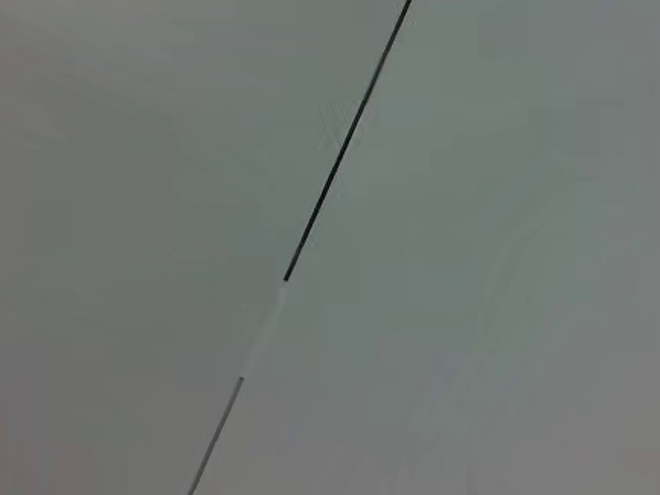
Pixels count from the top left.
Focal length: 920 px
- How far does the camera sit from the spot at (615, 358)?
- The spot at (615, 358) sits 76.9 centimeters from the camera.
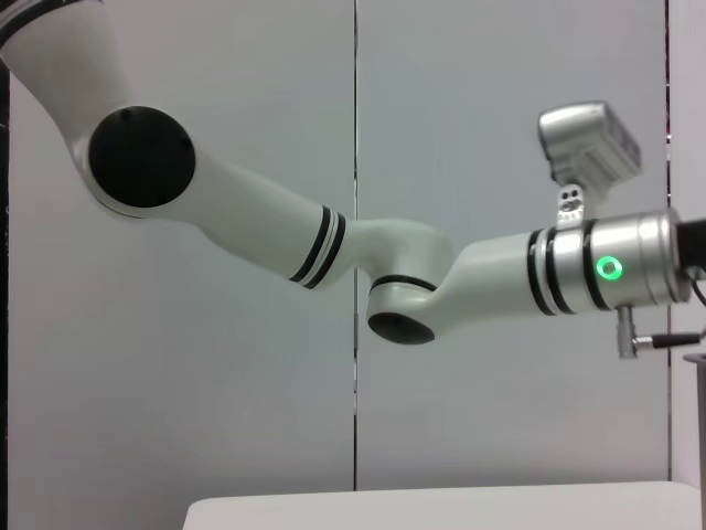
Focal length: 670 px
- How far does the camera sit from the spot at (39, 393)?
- The spot at (39, 393) sits 75.6 centimeters from the camera.
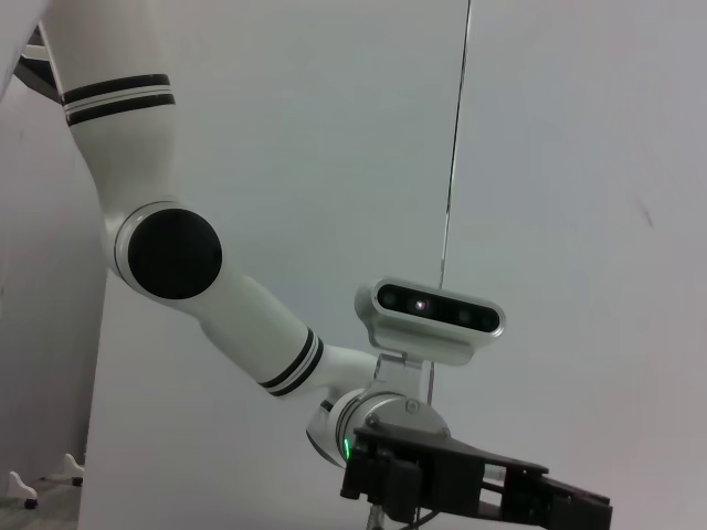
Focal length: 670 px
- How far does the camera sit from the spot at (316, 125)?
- The spot at (316, 125) sits 77.8 centimeters from the camera.
